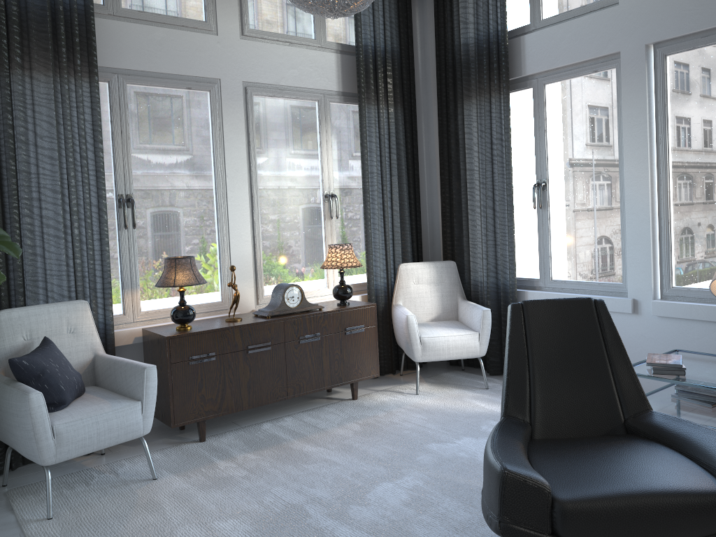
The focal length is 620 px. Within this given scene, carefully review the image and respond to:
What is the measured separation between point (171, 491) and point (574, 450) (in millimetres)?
1739

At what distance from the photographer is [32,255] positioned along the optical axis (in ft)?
10.3

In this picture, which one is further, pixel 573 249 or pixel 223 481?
pixel 573 249

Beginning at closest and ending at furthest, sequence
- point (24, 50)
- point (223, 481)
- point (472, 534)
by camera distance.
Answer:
1. point (472, 534)
2. point (223, 481)
3. point (24, 50)

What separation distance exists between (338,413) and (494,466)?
6.70 feet

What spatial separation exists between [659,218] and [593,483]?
2.25 metres

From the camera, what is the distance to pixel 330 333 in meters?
3.82

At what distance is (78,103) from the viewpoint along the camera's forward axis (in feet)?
10.7

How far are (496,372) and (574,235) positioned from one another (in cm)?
111

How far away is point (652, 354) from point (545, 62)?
6.85 feet

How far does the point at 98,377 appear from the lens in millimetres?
3150

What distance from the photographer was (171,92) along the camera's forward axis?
3.73 meters

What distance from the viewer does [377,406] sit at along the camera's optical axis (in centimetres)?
383

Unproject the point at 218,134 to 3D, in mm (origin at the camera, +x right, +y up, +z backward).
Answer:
(-874, 684, -3884)

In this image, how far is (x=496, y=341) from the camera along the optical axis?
173 inches

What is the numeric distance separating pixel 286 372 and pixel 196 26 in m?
2.17

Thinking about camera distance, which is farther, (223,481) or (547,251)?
(547,251)

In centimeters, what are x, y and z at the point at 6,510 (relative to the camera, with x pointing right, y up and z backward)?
(-150, -114, -265)

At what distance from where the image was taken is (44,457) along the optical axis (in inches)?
99.9

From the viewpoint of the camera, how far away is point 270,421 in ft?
12.0

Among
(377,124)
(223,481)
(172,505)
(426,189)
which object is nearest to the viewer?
(172,505)

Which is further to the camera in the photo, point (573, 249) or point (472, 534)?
point (573, 249)

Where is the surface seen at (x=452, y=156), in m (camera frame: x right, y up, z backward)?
(0.71, 0.65, -4.65)
